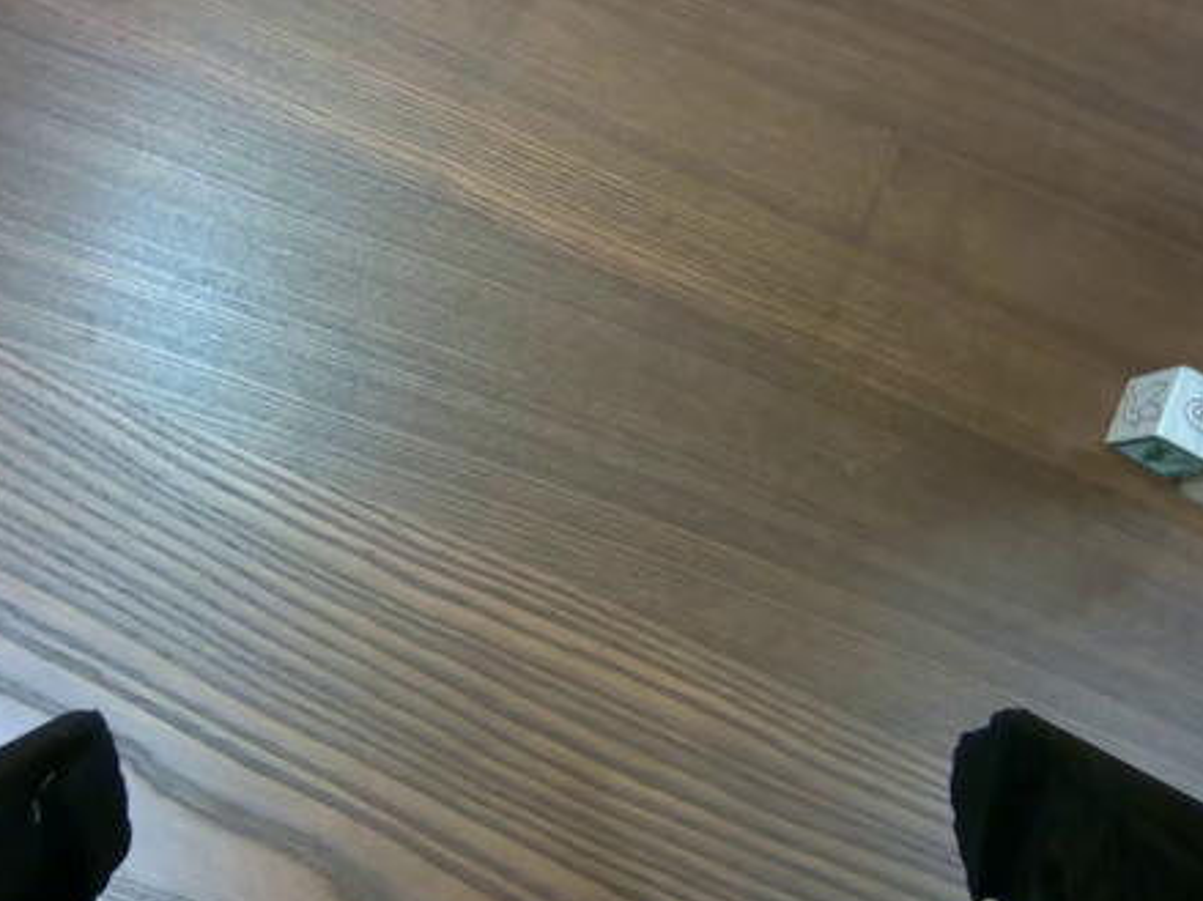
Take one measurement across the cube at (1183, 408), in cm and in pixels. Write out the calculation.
True size ≈ 4.0 cm
Edges: (1157, 471), (1198, 373)
Size in the image = √((1198 − 1157)² + (471 − 373)²) = 106 px
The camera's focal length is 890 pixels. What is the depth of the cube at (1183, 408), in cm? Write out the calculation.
Depth = focal length × true size ÷ size in the image = 890 × 4.0 ÷ 106 = 33.6 cm
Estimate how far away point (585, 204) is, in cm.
35.1
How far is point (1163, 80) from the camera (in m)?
0.38
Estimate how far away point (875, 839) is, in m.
0.33
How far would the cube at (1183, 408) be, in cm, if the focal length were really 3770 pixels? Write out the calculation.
Depth = focal length × true size ÷ size in the image = 3770 × 4.0 ÷ 106 = 142.3 cm
